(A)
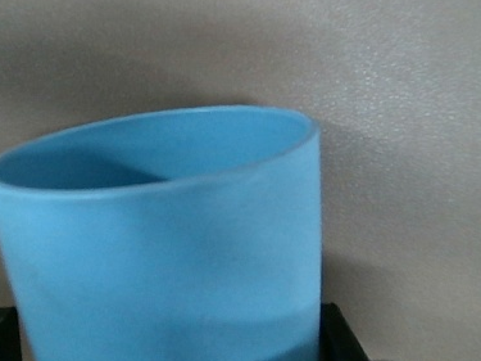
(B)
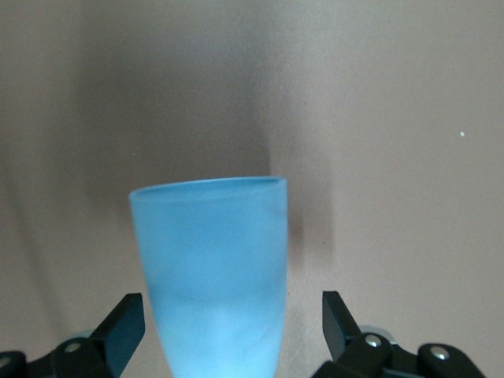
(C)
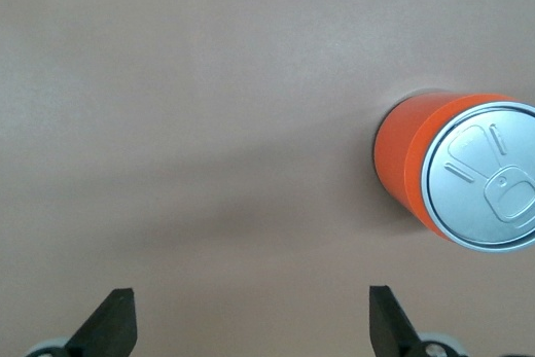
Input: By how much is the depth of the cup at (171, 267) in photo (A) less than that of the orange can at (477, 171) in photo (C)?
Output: 33.2 cm
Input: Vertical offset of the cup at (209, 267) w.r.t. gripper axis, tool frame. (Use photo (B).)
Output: up 3.1 cm
